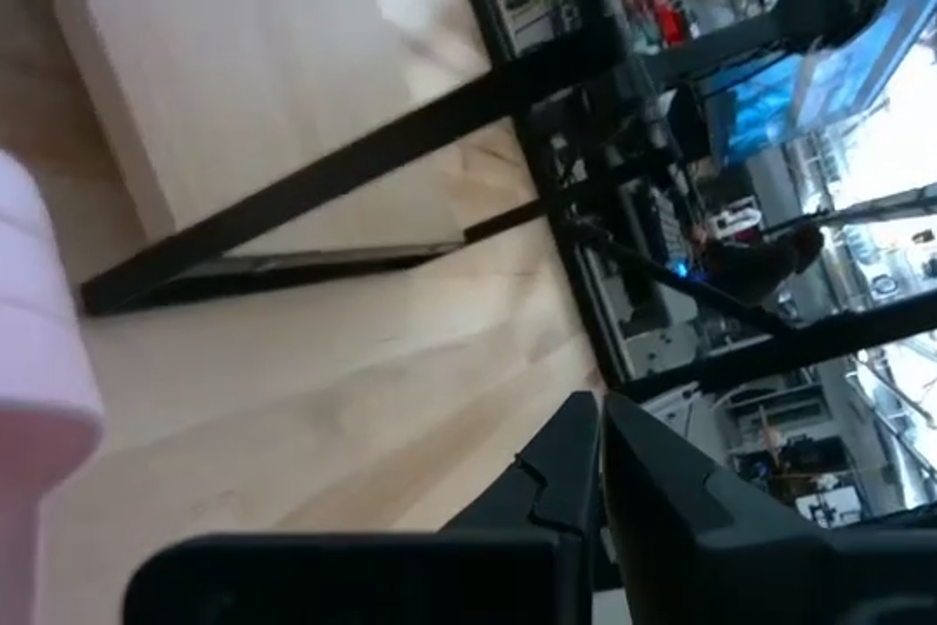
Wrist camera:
What movement along the gripper's own three axes takes its tips to the pink slide at <32, 348>? No need to be exact.
Answer:
Left: 118mm, up: 10mm, forward: 10mm
